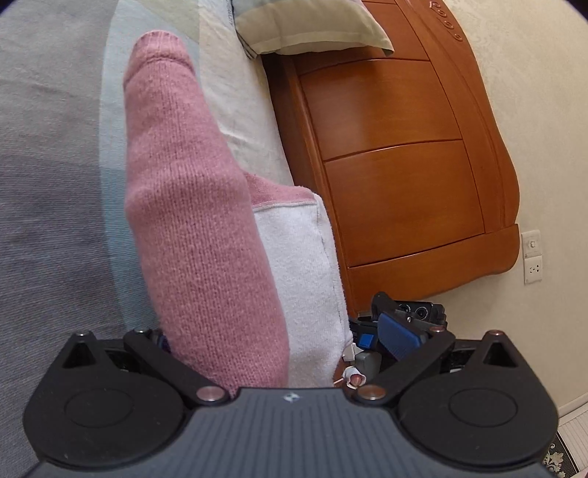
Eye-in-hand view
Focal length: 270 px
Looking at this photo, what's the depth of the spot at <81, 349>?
Around 7.0 centimeters.
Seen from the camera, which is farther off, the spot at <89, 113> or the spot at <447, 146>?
The spot at <447, 146>.
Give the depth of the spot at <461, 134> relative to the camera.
Around 59.0 centimeters.
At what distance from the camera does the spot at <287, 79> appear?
Around 61.3 centimeters.
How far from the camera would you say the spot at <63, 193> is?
Around 13.0 centimeters.
